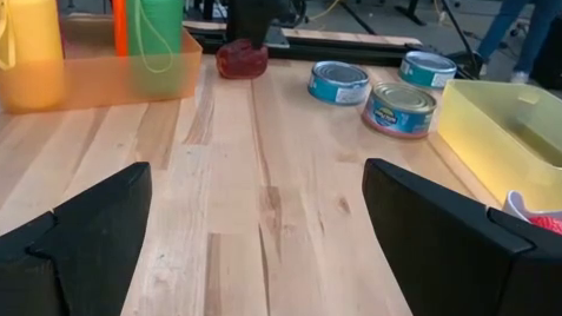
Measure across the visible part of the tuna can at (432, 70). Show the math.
Actual span ≈ 8.0 cm
Endpoints: (402, 63), (453, 76)
Span in pixels = √((453 − 402)² + (76 − 63)²) = 53 px
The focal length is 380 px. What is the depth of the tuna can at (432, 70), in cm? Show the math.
Distance = focal length × actual span ÷ span in pixels = 380 × 8.0 ÷ 53 = 57.4 cm
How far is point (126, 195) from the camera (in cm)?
8.6
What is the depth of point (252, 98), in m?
0.543
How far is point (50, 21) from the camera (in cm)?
44.1
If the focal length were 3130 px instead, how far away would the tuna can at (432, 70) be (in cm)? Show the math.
Distance = focal length × actual span ÷ span in pixels = 3130 × 8.0 ÷ 53 = 472.5 cm
